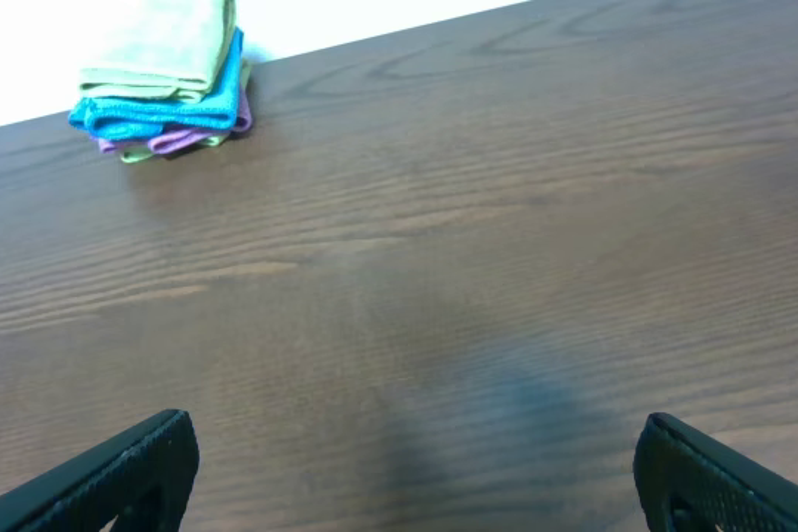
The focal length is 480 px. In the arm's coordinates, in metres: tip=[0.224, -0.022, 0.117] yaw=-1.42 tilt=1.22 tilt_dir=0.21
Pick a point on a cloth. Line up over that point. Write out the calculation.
Cloth: pixel (160, 58)
Going straight down, the gripper lands: below the picture
Gap right in the picture ~ -0.211 m
Gap up in the picture ~ 0.341 m
Picture right, in the arm's axes = (cos(yaw), sin(yaw)) = (cos(-1.42), sin(-1.42)) = (0.150, -0.989)
Picture up, in the arm's axes = (-sin(yaw), cos(yaw)) = (0.989, 0.150)
Move = gap right * picture right + gap up * picture up = -0.211 * (0.150, -0.989) + 0.341 * (0.989, 0.150) = (0.306, 0.260) m
New position = tip + move = (0.224, -0.022) + (0.306, 0.260) = (0.530, 0.238) m
Length of the move = sqrt(0.306**2 + 0.260**2) = 0.402 m
Lined up already (within 0.02 m)? 0.402 >= 0.02, so no
